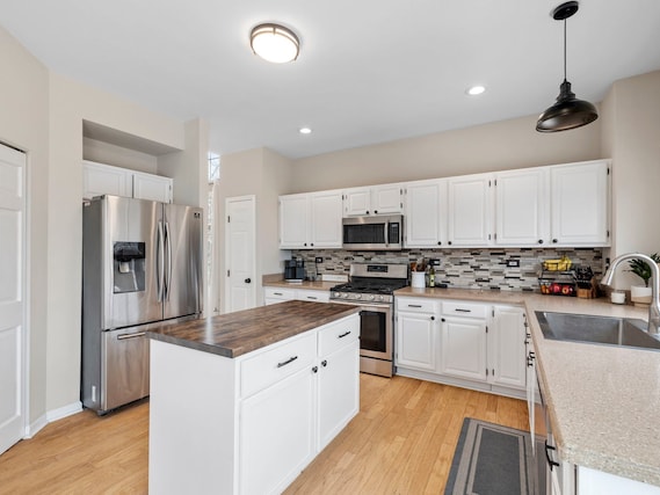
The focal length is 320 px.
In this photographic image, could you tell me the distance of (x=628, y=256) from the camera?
62.3 inches

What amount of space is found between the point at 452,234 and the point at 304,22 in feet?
8.00

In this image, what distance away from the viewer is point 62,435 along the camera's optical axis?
2399mm

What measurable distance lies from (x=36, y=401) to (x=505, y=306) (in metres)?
3.88

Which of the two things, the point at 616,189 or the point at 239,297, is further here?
the point at 239,297

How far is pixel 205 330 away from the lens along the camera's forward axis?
170 cm

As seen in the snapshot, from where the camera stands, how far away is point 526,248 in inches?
130

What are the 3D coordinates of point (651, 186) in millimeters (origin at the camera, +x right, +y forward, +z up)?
(2538, 2508, 486)

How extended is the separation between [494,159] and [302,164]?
2685mm

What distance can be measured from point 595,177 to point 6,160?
179 inches

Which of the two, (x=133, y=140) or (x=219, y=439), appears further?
(x=133, y=140)

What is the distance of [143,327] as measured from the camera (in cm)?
290

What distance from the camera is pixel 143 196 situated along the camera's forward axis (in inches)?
133

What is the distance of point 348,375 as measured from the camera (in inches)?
93.0

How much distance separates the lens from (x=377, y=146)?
432cm

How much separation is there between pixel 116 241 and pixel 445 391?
10.7 ft

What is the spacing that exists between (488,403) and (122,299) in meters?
3.31

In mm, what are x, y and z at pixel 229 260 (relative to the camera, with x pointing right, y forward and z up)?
(-1480, 4746, -187)

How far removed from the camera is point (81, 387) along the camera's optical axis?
279cm

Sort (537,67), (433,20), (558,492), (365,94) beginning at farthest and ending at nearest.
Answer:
(365,94) → (537,67) → (433,20) → (558,492)

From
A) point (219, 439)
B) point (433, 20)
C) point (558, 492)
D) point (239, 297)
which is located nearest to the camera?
point (558, 492)

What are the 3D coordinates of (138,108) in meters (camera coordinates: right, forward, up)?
(-1.88, 3.19, 1.37)

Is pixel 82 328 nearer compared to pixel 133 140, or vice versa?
pixel 82 328
